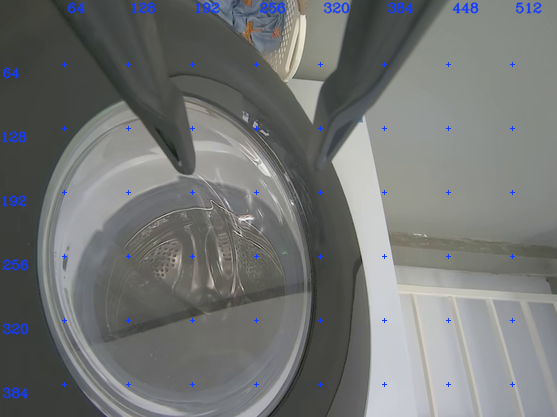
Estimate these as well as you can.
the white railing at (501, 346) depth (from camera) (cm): 123
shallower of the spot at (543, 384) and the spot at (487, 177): spot at (487, 177)
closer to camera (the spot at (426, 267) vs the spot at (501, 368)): spot at (501, 368)
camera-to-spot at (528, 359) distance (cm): 121
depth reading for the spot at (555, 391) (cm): 114
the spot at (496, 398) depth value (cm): 113
